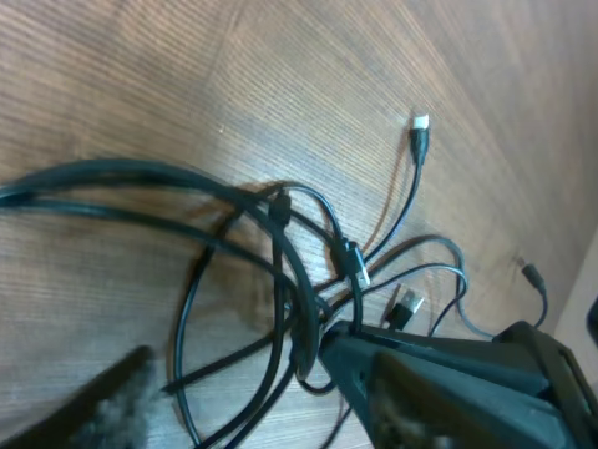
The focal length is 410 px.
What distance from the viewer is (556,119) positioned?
447 millimetres

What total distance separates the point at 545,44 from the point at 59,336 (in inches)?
16.77

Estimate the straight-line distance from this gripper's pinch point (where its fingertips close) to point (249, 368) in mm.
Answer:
117

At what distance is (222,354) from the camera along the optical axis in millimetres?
187

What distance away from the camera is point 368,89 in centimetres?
21.0

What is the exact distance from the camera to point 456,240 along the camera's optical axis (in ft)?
1.141

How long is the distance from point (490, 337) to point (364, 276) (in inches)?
13.50

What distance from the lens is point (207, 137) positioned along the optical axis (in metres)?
0.150

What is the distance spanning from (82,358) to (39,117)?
3.27 inches

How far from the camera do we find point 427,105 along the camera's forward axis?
0.257 meters

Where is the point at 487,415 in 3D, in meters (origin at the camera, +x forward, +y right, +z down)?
(0.134, 0.060, 0.061)

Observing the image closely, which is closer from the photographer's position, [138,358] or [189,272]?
[138,358]

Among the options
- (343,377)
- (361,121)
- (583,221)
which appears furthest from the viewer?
(583,221)

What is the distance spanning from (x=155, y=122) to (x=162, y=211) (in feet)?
0.104

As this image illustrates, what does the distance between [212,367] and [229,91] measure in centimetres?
12.2

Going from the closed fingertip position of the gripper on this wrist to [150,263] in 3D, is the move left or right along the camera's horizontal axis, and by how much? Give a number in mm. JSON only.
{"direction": "left", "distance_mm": 47}

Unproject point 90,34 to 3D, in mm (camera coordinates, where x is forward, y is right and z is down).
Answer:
(113, -61, -55)

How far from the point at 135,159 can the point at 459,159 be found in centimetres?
24.7

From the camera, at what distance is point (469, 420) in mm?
64

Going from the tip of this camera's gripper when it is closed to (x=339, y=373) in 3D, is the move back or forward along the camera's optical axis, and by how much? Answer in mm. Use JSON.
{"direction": "forward", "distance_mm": 60}

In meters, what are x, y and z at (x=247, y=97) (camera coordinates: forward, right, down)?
(0.159, -0.021, -0.050)

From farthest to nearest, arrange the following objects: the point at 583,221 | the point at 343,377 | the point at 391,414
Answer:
1. the point at 583,221
2. the point at 343,377
3. the point at 391,414

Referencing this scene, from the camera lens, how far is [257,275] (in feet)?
0.620

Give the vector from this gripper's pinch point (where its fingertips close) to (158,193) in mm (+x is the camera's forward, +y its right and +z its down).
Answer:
(47, -42, -45)

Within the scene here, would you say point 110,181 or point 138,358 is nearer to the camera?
point 138,358

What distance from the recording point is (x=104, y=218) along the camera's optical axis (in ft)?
0.426

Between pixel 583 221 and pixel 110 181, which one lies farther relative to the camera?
pixel 583 221
